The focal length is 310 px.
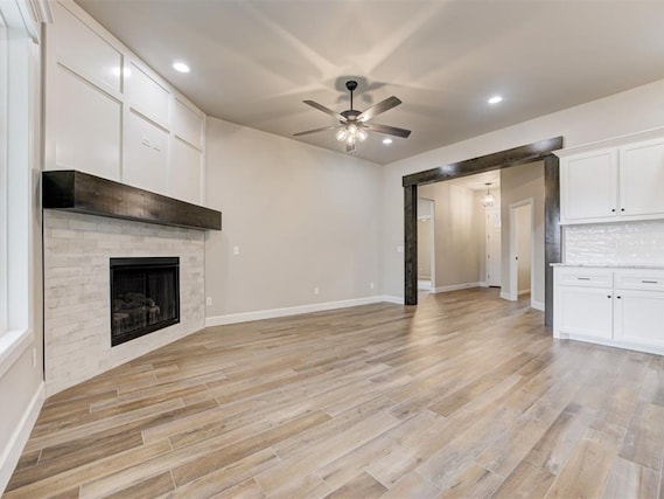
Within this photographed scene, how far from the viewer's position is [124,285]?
10.2 feet

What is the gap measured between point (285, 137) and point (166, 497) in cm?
478

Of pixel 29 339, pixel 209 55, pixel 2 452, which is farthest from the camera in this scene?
pixel 209 55

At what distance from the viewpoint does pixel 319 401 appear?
2185 mm

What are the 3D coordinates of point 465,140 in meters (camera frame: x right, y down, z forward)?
(2.27, -1.85, 5.24)

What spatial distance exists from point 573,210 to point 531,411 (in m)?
2.91

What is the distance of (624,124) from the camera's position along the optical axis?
363 centimetres

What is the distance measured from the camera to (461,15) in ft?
8.04

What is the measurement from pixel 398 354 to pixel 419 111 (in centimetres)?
313

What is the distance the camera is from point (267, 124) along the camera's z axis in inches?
181

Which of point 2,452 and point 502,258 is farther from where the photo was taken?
point 502,258

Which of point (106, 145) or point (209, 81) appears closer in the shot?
point (106, 145)

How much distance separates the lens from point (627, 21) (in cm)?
251

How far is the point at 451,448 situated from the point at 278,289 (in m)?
3.78

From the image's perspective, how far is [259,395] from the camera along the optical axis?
228 cm

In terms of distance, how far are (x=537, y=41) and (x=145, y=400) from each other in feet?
14.3

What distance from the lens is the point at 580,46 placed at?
282 cm

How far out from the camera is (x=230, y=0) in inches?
92.5

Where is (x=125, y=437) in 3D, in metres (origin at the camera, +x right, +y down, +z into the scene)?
(-1.18, 1.07, 1.78)

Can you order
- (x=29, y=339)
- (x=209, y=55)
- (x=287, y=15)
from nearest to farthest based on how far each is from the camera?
(x=29, y=339) < (x=287, y=15) < (x=209, y=55)

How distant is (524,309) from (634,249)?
2343mm

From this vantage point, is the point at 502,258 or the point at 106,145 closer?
the point at 106,145

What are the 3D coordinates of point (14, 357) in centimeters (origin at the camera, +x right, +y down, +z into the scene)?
(-164, 56, 162)
